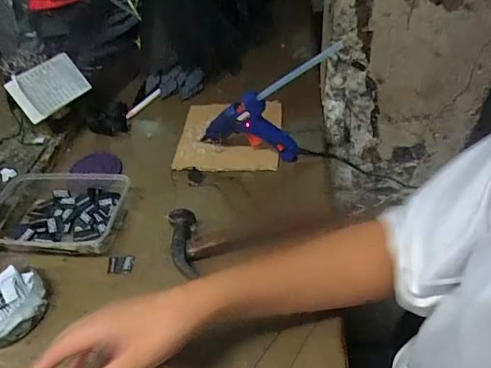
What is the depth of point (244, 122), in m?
0.54
